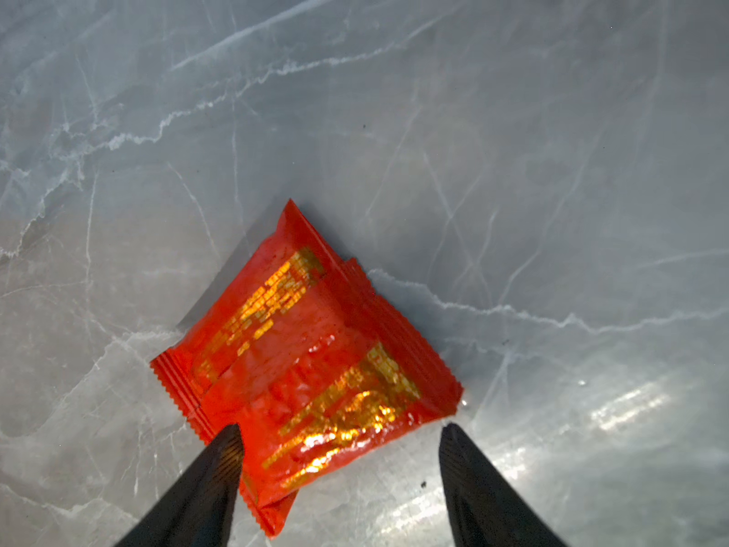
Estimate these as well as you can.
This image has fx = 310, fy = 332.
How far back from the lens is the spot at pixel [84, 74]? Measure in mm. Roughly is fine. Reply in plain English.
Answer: I'd say 130 mm.
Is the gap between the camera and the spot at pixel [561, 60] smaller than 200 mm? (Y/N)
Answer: Y
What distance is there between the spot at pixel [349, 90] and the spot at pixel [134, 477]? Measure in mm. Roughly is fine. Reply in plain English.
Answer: Around 217 mm.
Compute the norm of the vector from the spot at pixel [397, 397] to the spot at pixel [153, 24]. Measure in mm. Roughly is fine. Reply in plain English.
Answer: roughly 165 mm
